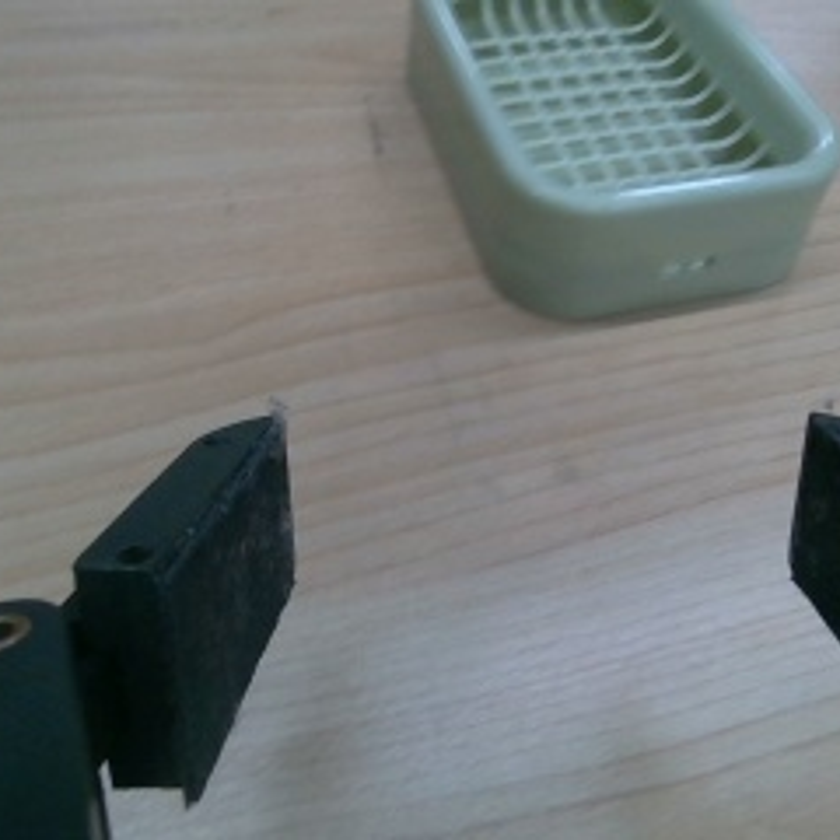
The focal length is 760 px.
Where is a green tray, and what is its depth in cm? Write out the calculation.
Position in the image: (624, 148)
Endpoints: (439, 159), (838, 159)
Size in pixels = 838 - 439 = 399 px
Physical size ≈ 9.9 cm
Depth = focal length · physical size / size in pixels = 760 · 9.9 / 399 = 18.9 cm
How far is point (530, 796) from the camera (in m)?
0.125
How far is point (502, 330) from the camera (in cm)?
18.3
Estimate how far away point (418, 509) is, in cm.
15.4
